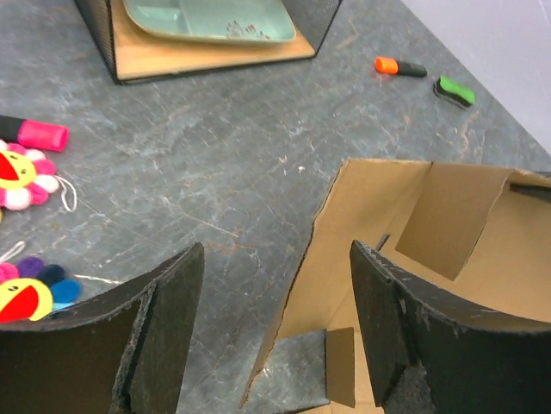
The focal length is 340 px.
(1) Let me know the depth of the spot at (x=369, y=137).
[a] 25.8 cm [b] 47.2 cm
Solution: b
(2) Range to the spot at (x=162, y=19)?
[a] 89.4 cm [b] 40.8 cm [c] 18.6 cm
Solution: b
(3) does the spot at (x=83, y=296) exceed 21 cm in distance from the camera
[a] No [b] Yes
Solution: b
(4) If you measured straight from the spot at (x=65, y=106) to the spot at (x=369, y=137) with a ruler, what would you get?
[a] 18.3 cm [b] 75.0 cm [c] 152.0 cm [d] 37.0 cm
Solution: d
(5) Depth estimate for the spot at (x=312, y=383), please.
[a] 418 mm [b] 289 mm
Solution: b
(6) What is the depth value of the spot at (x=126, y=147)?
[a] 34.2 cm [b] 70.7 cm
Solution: a
